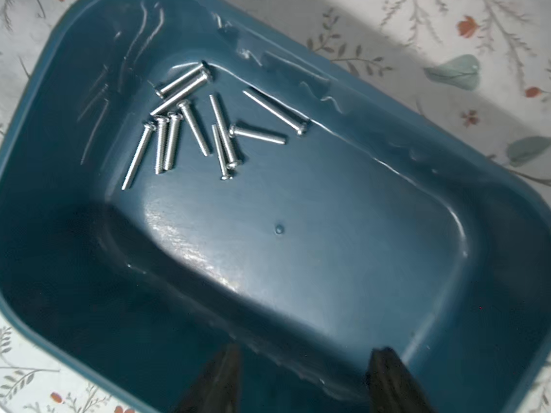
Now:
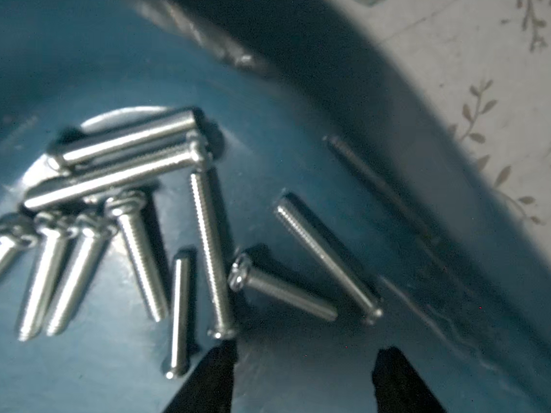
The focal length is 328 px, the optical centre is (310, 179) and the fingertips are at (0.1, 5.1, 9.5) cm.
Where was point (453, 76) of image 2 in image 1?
[312, 12]
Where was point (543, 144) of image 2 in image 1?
[375, 27]
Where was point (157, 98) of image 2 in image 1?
[188, 59]
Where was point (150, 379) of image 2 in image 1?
[211, 190]
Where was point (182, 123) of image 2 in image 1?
[198, 67]
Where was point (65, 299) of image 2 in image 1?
[169, 151]
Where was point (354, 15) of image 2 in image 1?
[257, 4]
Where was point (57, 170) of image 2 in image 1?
[159, 96]
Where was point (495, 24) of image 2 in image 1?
out of view
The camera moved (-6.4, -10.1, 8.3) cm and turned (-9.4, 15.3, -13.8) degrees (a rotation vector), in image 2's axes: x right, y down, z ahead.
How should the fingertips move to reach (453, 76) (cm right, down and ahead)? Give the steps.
In image 1: (312, 12)
Lens distortion: small
Corrected for the turn = (312, 12) rotated by (9.4, -15.3, 13.8) degrees = (271, -71)
Shift in x = 271 - 453 = -182 px
Pixels from centre = 271 - 310 = -39 px
Depth = (focal length * move right - pixels from centre * move ahead) / shift = (328 * (-6.4) - (-39) * 8.3) / (-182) = (-2099.2 - (-323.7)) / (-182) = -1775.5 / (-182) = 9.8 cm
Right of the camera ~ 4.3 cm
Down from the camera ~ -2.9 cm
Offset = (right, down, depth) - fingertips = (4.3, -2.9, 9.8) - (0.1, 5.1, 9.5) = (4.2, -8.0, 0.3) cm
If I closed now, would that point be between the fingertips? no
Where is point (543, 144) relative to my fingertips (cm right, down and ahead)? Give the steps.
In image 1: (375, 27)
Lens distortion: small
Corrected for the turn = (375, 27) rotated by (9.4, -15.3, 13.8) degrees = (332, -26)
Shift in x = 332 - 543 = -211 px
Pixels from centre = 332 - 310 = 22 px
Depth = (focal length * move right - pixels from centre * move ahead) / shift = (328 * (-6.4) - 22 * 8.3) / (-211) = (-2099.2 - 182.6) / (-211) = -2281.8 / (-211) = 10.8 cm
Right of the camera = (x - centre x) * depth / focal length = (543 - 310) * 10.8 / 328 = 7.7 cm
Down from the camera = (y - centre y) * depth / focal length = (144 - 179) * 10.8 / 328 = -1.2 cm
Offset = (right, down, depth) - fingertips = (7.7, -1.2, 10.8) - (0.1, 5.1, 9.5) = (7.6, -6.3, 1.3) cm
If I closed now, would that point be between the fingertips? no
